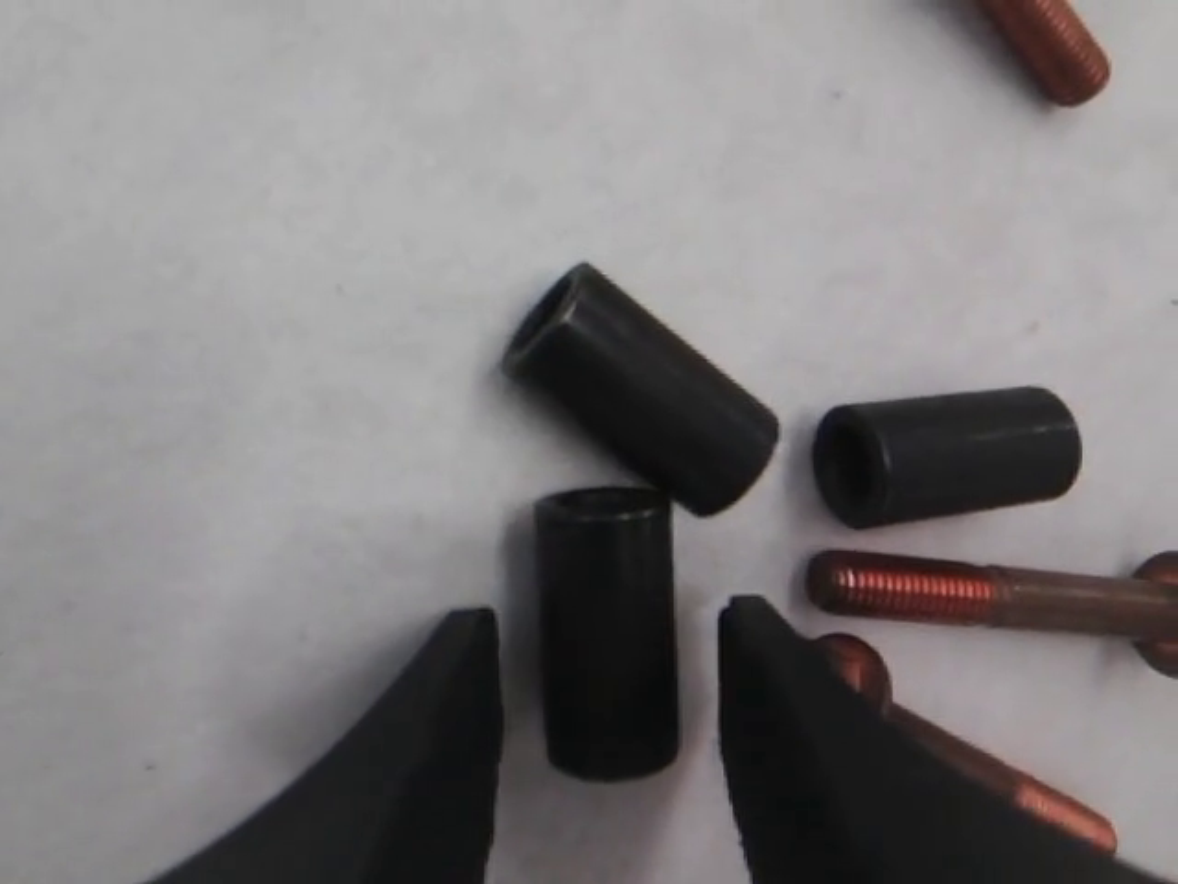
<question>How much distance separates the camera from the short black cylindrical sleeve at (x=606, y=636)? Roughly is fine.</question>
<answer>11 cm</answer>
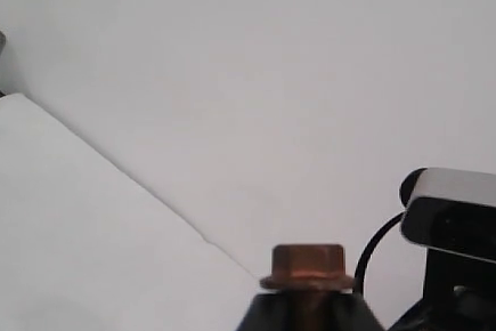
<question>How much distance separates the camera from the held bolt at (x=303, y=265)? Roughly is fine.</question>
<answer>11 cm</answer>
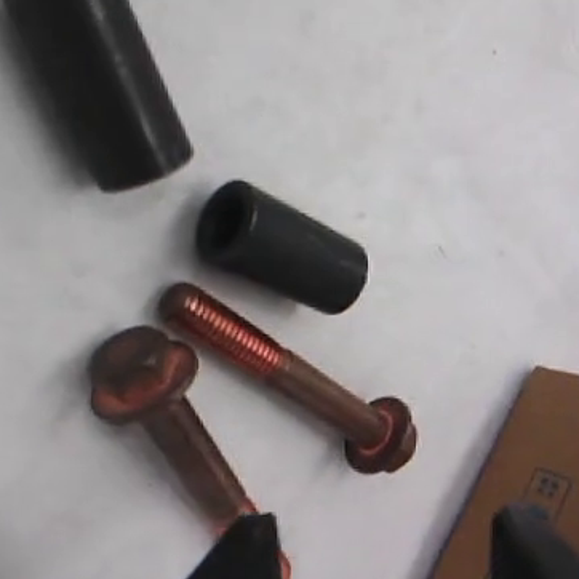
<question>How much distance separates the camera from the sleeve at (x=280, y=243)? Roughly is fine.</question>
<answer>15 cm</answer>
